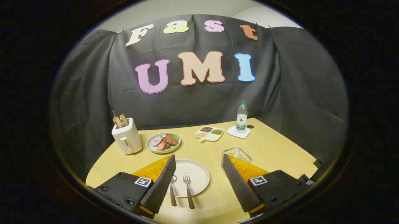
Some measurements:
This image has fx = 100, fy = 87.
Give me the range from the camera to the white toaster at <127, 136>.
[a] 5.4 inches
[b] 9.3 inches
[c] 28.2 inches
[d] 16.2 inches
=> [d]
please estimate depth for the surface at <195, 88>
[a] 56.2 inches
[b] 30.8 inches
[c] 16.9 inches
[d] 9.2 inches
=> [b]
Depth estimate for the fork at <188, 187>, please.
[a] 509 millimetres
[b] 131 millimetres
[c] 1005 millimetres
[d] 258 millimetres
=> [d]
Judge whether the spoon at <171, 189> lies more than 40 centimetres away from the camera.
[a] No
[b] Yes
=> [a]
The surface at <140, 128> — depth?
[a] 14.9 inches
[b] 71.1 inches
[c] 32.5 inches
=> [c]
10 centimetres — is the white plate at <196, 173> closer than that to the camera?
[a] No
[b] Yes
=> [a]
